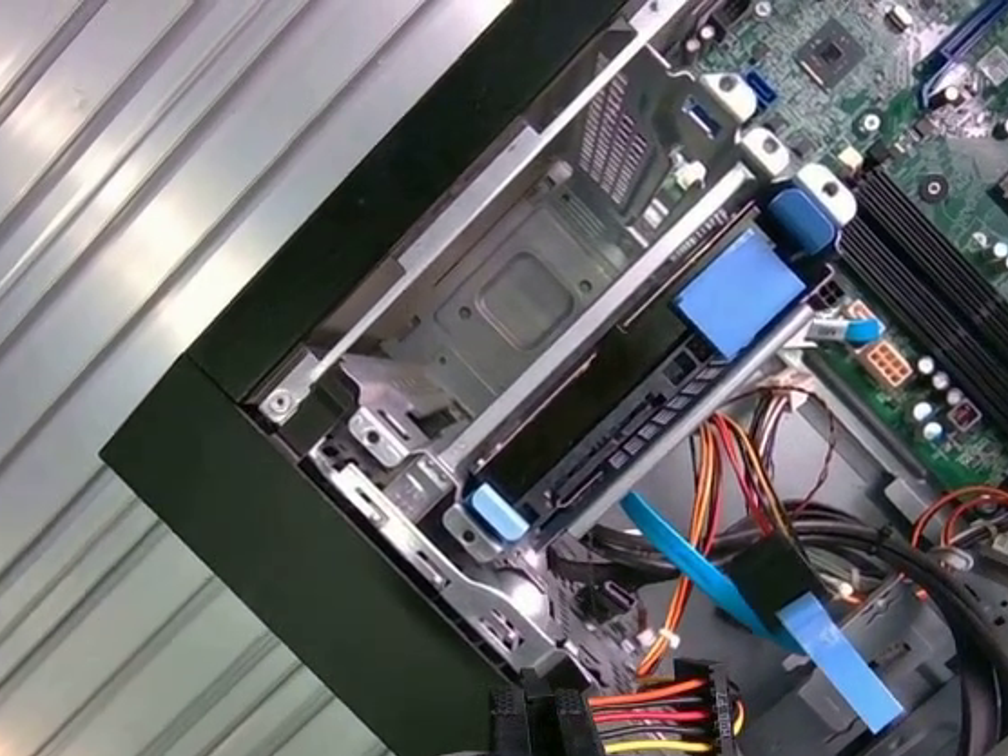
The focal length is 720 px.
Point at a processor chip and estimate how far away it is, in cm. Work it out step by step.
Pixel: (831, 53)
Endpoints: (809, 75), (850, 34)
Apparent size = √((850 − 809)² + (75 − 34)²) = 58 px
Actual size ≈ 2.3 cm
Distance from the camera = focal length × actual size / apparent size = 720 × 2.3 / 58 = 28.6 cm
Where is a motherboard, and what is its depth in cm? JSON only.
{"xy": [940, 98], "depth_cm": 29.4}
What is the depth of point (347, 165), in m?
0.340
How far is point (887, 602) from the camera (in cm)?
28.1
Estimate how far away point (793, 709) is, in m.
0.319
